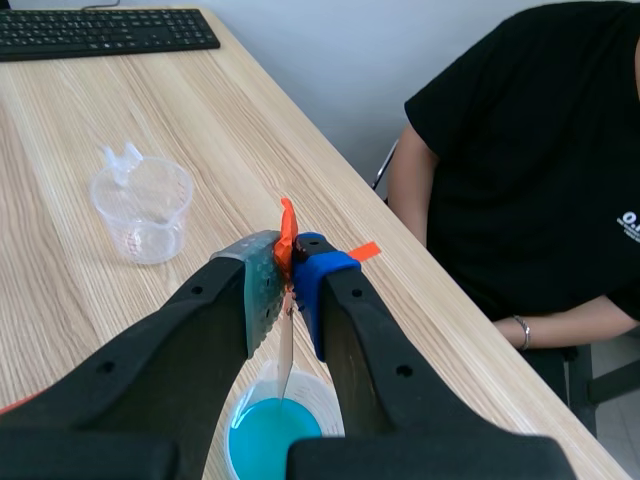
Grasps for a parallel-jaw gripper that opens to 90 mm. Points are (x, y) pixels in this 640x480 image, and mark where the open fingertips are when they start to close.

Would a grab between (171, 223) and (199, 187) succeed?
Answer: No

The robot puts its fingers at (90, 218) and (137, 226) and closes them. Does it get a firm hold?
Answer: No

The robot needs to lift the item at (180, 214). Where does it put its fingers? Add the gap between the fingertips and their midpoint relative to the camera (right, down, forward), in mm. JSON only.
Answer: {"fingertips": [[164, 211], [213, 212]], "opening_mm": 49, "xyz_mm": [-144, -27, 412]}

